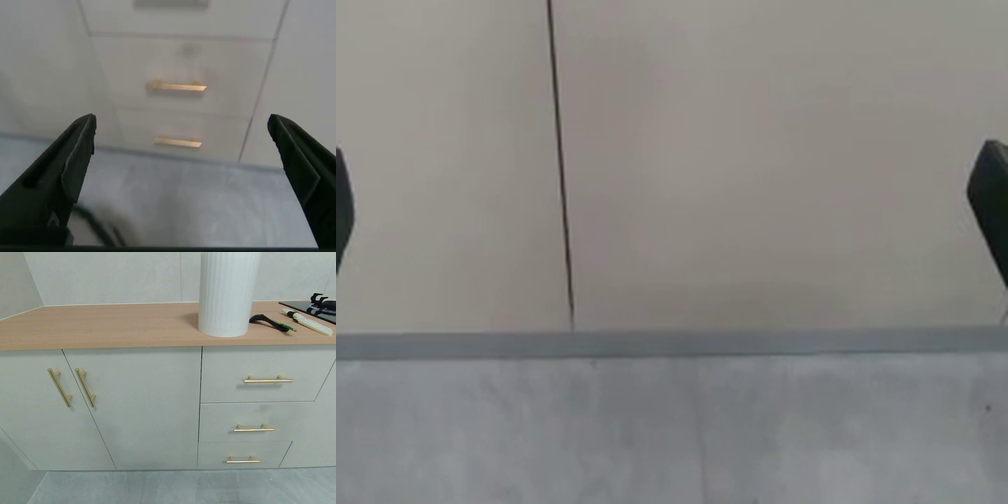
1. Does the gap between the lens and pixel (x=513, y=385) exceed 40 centimetres?
Yep
2. Is pixel (x=432, y=213) or is pixel (x=613, y=361) the farther one from the camera?
Pixel (x=613, y=361)
3. Could you estimate how far pixel (x=687, y=68) is from the camera in cm?
Around 59.0 centimetres
